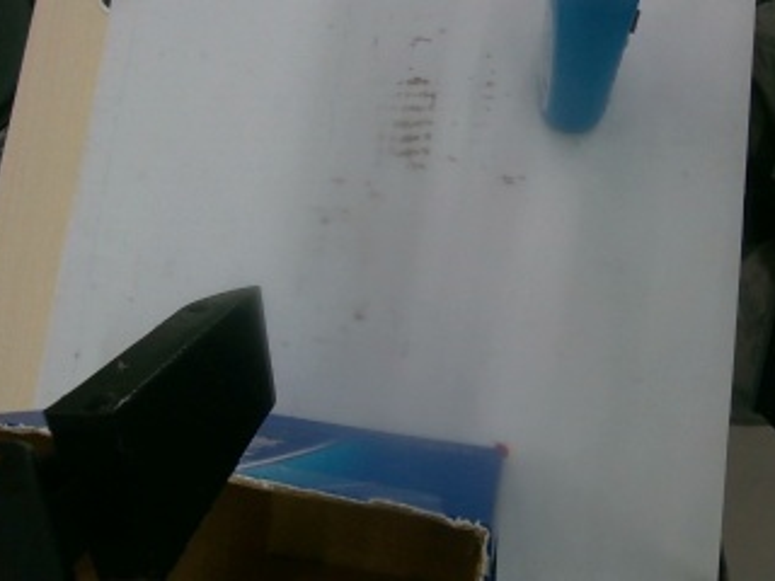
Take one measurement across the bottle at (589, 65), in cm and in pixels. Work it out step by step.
Real span ≈ 4.4 cm
Edge pixels: (542, 60), (617, 68)
Span in pixels = √((617 - 542)² + (68 - 60)²) = 75 px
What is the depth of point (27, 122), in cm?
43.4
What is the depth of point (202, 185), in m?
0.40
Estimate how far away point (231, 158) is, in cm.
40.4
